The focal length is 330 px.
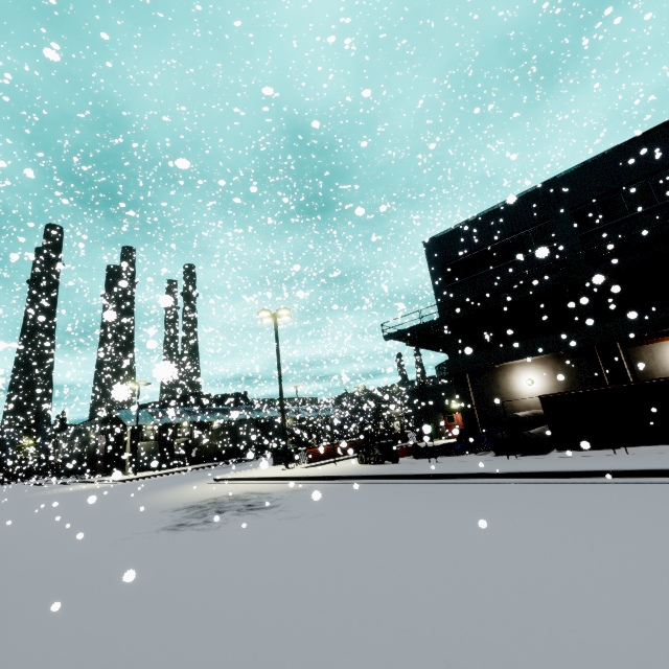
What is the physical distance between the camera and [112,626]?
4.31 metres

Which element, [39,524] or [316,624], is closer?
[316,624]

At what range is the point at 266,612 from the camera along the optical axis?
416 centimetres

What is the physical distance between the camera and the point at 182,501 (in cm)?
1450

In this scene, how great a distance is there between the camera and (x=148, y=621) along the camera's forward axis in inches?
169

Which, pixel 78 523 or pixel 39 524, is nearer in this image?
pixel 78 523

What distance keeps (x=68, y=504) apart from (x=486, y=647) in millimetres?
23790

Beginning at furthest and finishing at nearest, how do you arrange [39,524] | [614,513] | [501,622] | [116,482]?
1. [116,482]
2. [39,524]
3. [614,513]
4. [501,622]

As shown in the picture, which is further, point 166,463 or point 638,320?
point 166,463

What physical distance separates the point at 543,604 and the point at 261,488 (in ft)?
44.4

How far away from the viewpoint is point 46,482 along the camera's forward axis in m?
46.2

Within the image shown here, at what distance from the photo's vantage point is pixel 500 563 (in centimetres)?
466

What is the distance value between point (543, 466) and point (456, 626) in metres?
8.55

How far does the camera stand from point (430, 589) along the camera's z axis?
4.21 metres

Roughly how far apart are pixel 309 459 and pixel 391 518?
15.0 metres

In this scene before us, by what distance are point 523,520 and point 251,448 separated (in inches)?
1637

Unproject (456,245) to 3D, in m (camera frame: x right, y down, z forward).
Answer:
(8.79, -6.45, 24.16)

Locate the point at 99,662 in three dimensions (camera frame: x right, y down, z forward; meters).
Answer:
(-2.50, 3.49, 3.56)

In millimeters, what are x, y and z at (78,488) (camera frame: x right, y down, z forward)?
(-23149, 13965, 30297)

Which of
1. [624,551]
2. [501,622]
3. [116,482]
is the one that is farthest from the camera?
[116,482]

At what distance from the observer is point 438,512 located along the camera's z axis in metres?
7.61

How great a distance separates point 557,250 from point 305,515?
66.7ft

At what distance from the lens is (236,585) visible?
16.5ft
